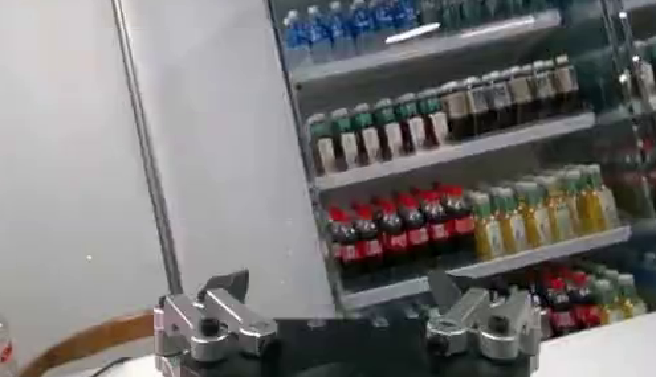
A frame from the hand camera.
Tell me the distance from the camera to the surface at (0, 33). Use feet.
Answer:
5.9
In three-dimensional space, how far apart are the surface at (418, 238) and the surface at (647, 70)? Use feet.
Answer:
3.0
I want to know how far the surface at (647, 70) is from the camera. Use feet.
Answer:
4.6
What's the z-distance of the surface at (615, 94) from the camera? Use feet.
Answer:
4.2
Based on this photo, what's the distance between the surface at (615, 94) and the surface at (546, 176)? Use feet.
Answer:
1.0
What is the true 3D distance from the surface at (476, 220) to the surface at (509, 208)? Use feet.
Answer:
0.3
